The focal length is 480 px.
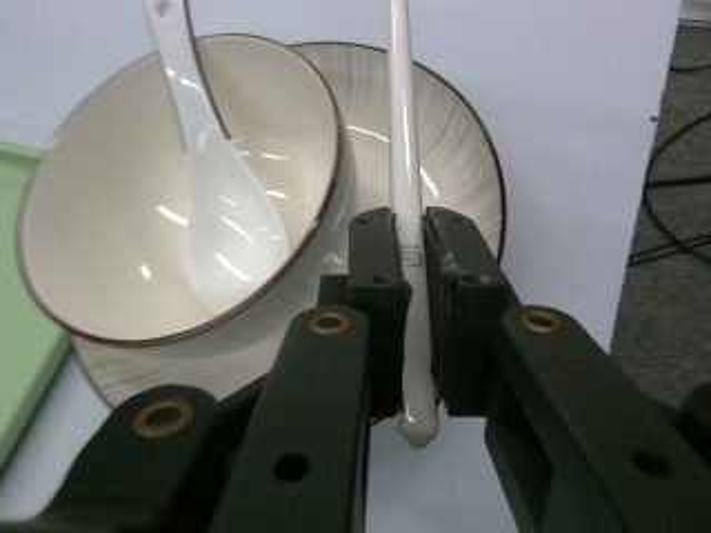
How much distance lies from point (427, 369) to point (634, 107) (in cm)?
18.4

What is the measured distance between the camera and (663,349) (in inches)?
31.39

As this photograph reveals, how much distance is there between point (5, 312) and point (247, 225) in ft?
0.469

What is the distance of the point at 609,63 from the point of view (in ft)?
0.722

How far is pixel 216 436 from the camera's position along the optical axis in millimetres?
61

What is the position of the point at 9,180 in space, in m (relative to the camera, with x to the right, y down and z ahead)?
(-0.192, -0.048, 0.278)

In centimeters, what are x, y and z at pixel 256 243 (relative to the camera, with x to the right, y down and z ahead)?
(-3.7, -0.9, 18.3)

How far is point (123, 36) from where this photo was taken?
0.313 m

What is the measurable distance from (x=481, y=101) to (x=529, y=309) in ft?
0.577

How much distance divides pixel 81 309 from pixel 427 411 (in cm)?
11.9

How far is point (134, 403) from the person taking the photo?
6.3 cm

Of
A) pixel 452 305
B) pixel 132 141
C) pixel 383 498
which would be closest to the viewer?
pixel 452 305

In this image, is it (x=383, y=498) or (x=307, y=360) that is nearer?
(x=307, y=360)

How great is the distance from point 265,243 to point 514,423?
126 mm

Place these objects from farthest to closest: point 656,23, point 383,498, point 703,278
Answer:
point 703,278, point 656,23, point 383,498

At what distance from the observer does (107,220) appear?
0.185 m

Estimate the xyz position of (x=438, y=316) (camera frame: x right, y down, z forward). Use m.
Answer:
(0.016, 0.009, 0.089)

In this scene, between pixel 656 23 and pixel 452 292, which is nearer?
pixel 452 292

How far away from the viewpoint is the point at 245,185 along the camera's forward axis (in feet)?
0.608

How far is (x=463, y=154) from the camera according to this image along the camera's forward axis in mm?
195

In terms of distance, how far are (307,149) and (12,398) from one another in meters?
0.169

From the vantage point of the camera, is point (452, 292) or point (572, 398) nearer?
point (572, 398)

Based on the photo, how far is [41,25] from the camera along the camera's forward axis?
1.123ft
